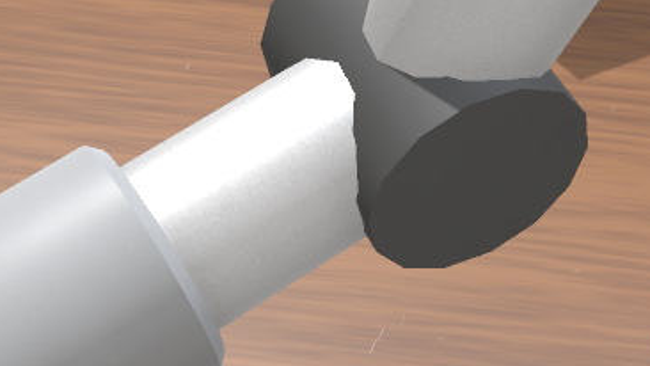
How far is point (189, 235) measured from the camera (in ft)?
1.016

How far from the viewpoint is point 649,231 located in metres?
0.713

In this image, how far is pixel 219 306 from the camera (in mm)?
317

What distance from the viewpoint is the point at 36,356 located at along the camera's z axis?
294mm

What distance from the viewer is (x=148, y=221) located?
302 millimetres

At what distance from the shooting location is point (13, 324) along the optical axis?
0.294m

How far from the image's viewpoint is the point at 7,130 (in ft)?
2.451
